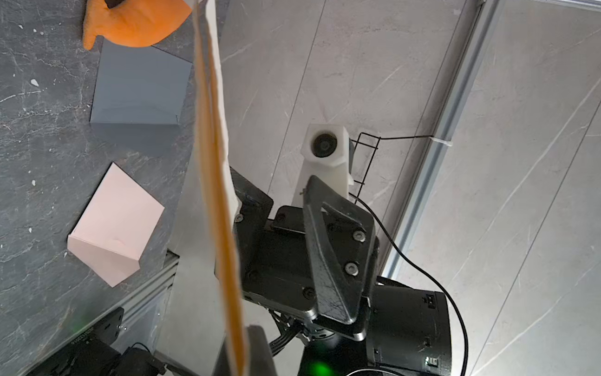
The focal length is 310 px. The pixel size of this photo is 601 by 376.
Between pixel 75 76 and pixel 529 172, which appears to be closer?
pixel 75 76

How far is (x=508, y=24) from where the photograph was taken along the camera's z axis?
0.64 m

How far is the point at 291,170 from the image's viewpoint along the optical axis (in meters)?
0.73

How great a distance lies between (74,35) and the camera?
293 millimetres

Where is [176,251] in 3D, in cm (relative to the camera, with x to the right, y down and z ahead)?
(-33.6, 15.8, 79.7)

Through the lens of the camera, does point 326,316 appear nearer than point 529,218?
Yes

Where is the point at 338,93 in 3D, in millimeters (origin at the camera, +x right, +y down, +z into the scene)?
(75, -193, 691)

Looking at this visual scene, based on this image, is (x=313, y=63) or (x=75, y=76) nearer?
(x=75, y=76)

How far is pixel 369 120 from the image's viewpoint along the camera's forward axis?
0.69m

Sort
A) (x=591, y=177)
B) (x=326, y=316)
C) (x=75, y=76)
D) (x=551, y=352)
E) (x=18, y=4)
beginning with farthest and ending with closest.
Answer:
(x=551, y=352) > (x=591, y=177) > (x=75, y=76) > (x=18, y=4) > (x=326, y=316)

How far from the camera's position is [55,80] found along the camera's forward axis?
0.29 metres

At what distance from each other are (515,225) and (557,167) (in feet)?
0.39

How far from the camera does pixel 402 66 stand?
66.6cm

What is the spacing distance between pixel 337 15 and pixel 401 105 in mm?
223

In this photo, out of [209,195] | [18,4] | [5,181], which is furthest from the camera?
[5,181]

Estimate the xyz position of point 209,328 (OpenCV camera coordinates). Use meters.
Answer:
(-0.246, 0.347, 0.811)

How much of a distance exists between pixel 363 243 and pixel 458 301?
1.963 feet

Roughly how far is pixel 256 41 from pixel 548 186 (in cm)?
63.1

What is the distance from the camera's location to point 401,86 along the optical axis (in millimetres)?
672

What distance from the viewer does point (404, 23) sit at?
0.66 m

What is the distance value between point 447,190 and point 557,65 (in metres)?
0.27

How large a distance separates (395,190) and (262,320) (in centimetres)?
42.9

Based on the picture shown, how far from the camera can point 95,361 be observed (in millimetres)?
461
